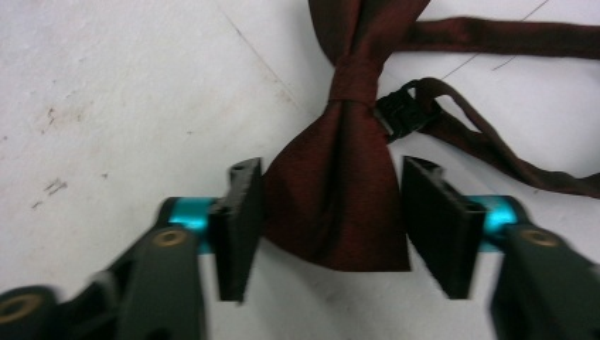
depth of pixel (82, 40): 14.2 cm
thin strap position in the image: (511, 34)
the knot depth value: 8.9 cm
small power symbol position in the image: No small power symbol in this image
